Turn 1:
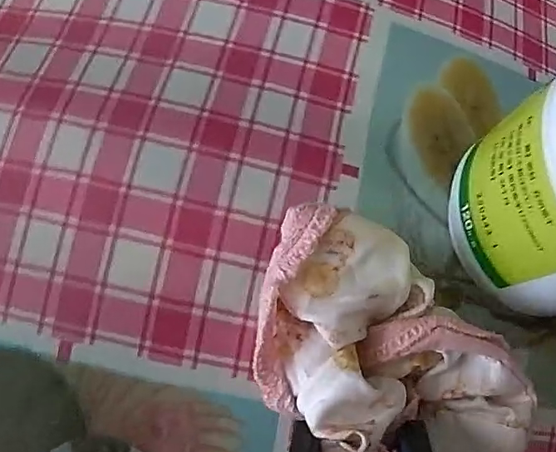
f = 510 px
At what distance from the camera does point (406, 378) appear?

approximately 0.110 m

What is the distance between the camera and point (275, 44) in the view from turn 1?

approximately 0.152 m

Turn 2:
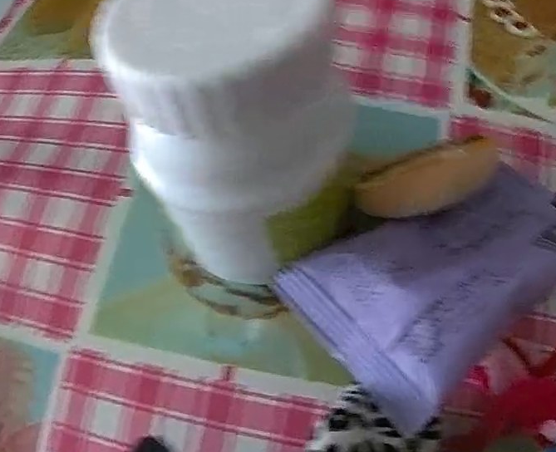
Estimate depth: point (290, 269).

approximately 0.157 m

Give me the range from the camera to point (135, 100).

approximately 0.098 m

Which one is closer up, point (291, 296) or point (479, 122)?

point (291, 296)

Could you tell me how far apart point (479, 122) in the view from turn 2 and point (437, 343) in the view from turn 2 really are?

approximately 0.114 m

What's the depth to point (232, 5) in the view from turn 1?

approximately 0.153 m

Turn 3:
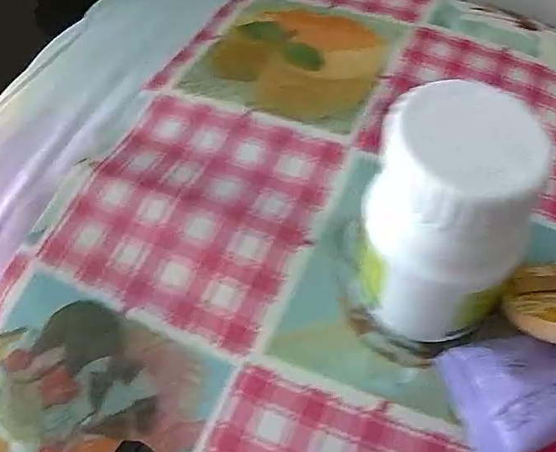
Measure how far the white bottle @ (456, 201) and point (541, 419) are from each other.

approximately 0.089 m

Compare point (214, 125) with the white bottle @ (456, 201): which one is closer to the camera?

the white bottle @ (456, 201)

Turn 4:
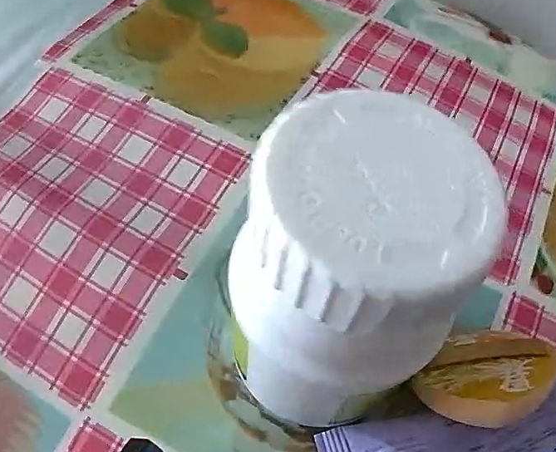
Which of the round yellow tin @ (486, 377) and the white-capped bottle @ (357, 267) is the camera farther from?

the round yellow tin

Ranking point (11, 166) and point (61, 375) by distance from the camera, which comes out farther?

point (11, 166)

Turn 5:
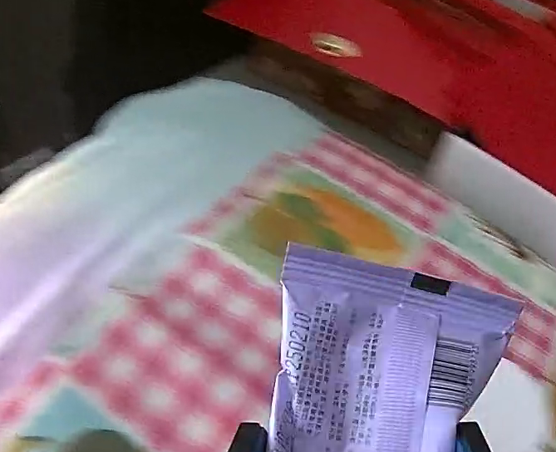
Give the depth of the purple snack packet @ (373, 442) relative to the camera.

approximately 0.107 m

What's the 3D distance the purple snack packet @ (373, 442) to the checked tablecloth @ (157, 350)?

approximately 0.188 m

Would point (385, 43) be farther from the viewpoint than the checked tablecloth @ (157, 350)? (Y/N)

Y

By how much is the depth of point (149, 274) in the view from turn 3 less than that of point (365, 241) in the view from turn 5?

0.130 m

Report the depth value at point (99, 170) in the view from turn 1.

approximately 0.133 m

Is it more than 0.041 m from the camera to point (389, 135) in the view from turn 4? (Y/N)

Y

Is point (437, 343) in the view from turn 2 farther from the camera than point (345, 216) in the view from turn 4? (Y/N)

Y

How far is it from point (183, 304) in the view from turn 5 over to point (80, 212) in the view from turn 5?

approximately 0.104 m

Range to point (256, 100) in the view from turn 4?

approximately 0.239 m

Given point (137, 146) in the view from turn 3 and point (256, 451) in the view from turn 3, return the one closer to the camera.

point (256, 451) in the view from turn 3

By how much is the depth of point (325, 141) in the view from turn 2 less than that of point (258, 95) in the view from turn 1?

0.024 m

